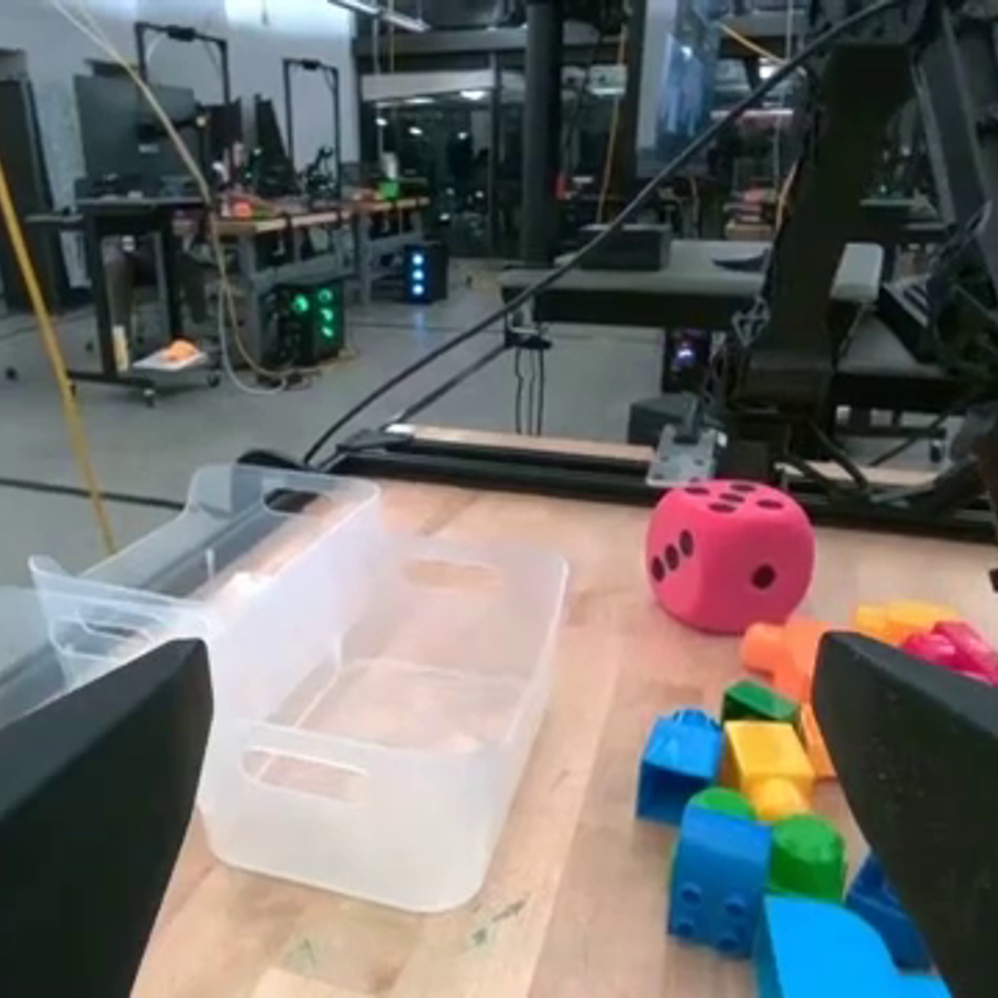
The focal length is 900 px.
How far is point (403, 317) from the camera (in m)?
5.882
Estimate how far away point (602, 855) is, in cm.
38.6
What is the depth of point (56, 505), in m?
3.133
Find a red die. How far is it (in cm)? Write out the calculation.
Pixel: (733, 541)
Endpoints: (647, 557), (813, 557)
Apparent size = 813 - 647 = 166 px
Physical size ~ 10.3 cm
Distance from the camera = focal length * physical size / apparent size = 900 * 10.3 / 166 = 55.8 cm
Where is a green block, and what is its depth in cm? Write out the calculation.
Pixel: (808, 863)
Endpoints: (773, 852), (844, 861)
Apparent size = sqrt((844 - 773)**2 + (861 - 852)**2) = 72 px
Physical size ~ 2.6 cm
Distance from the camera = focal length * physical size / apparent size = 900 * 2.6 / 72 = 32.5 cm
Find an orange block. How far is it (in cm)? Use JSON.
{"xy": [777, 652], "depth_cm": 49.0}
